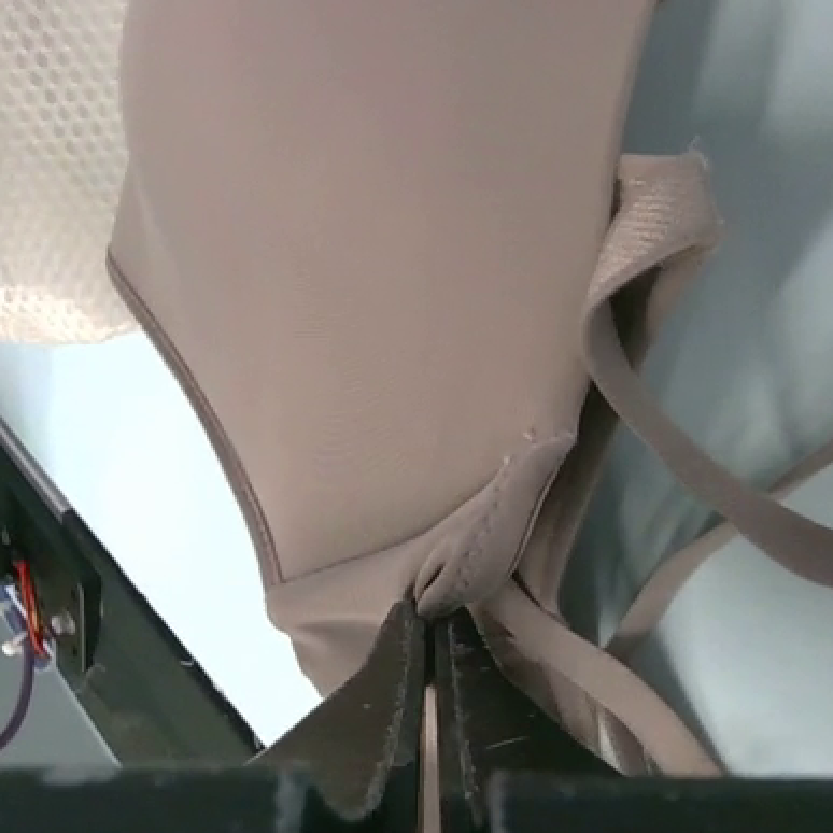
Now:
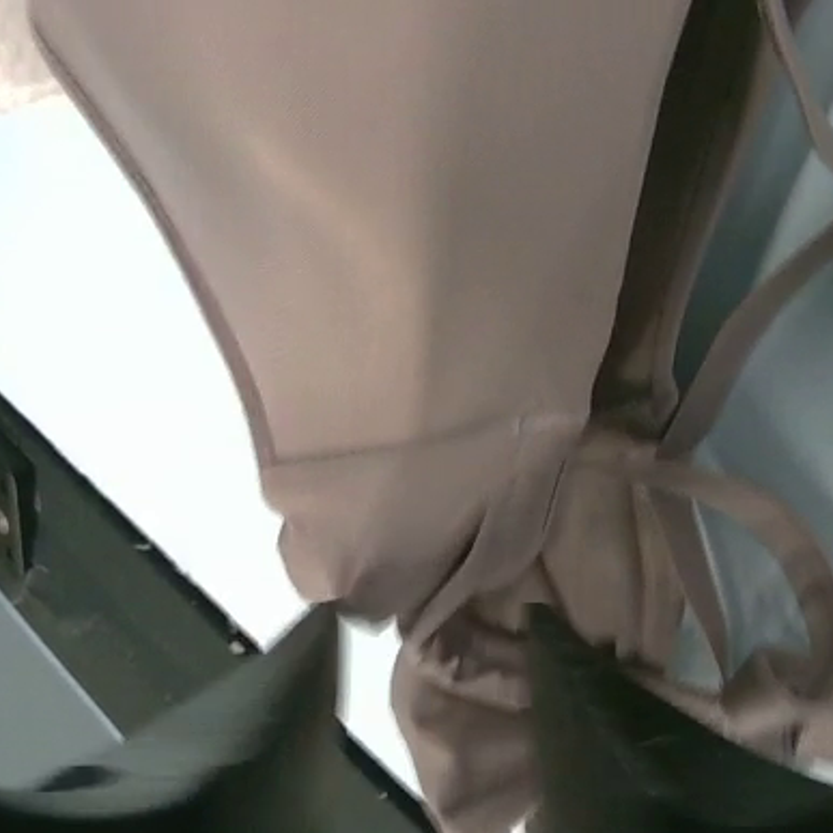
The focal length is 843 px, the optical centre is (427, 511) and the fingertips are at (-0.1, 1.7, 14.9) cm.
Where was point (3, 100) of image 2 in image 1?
[88, 336]
